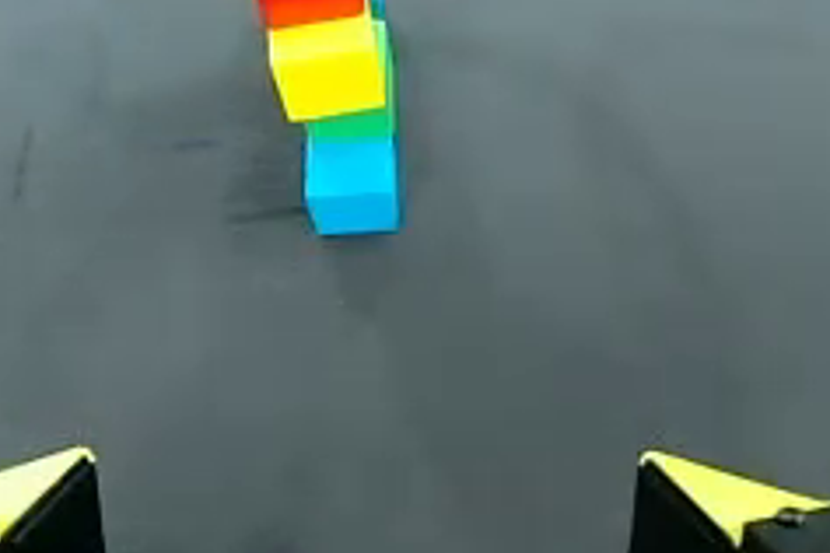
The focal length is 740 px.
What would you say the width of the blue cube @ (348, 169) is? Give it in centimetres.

~3.1 cm

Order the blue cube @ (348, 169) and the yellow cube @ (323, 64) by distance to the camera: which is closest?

the yellow cube

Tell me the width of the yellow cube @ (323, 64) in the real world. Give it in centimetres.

~3.1 cm

